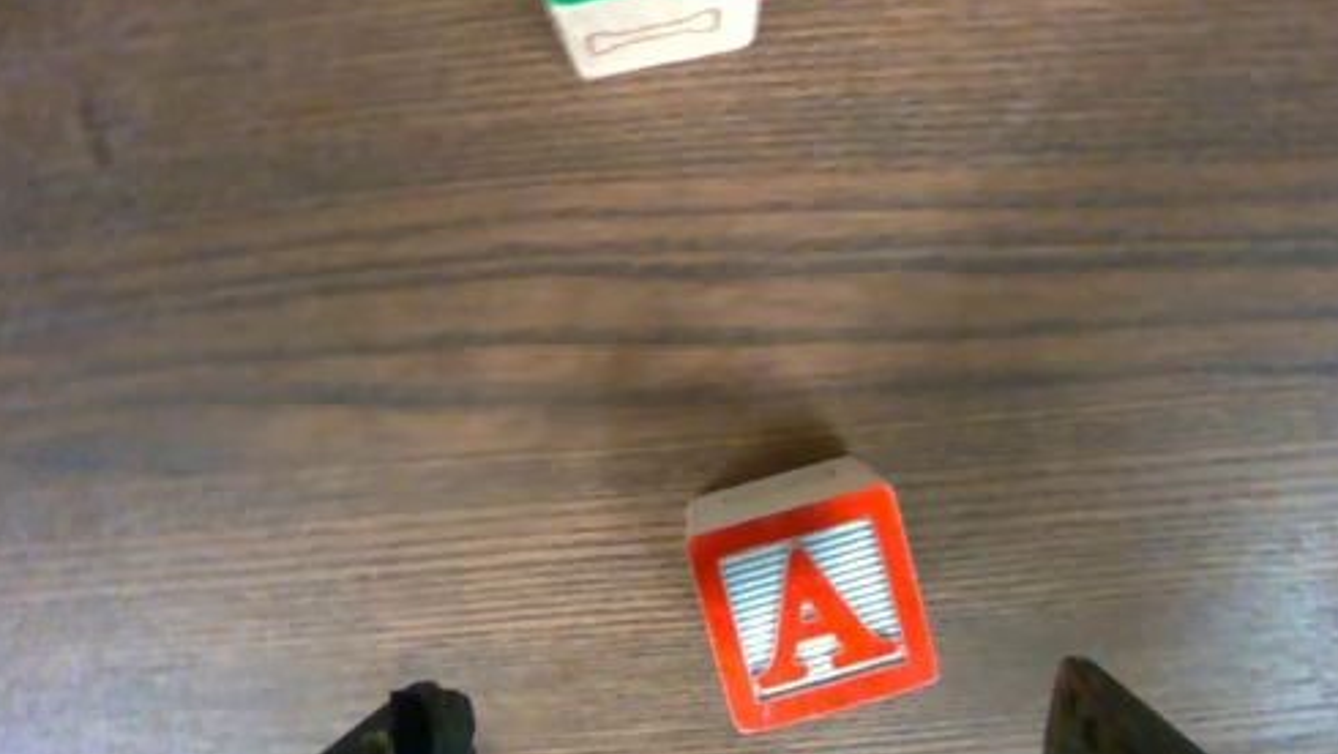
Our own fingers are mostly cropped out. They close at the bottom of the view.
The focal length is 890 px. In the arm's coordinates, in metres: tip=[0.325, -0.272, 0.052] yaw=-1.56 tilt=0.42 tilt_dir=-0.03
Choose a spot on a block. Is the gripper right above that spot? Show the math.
Block: pixel (801, 564)
Where the gripper would land: (717, 648)
Offset right in the picture ≈ 0.012 m
Offset up in the picture ≈ 0.012 m
Picture right, in the arm's axes = (cos(yaw), sin(yaw)) = (cos(-1.56), sin(-1.56)) = (0.011, -1.000)
Picture up, in the arm's axes = (-sin(yaw), cos(yaw)) = (1.000, 0.011)
Move = offset right · picture right + offset up · picture up = 0.012 · (0.011, -1.000) + 0.012 · (1.000, 0.011) = (0.012, -0.012) m
Goal = tip + move = (0.325, -0.272) + (0.012, -0.012) = (0.337, -0.284) m
Distance to move = √(0.012² + (-0.012)²) = 0.017 m
Lined up (within 0.02 m)? 0.017 < 0.02, so yes
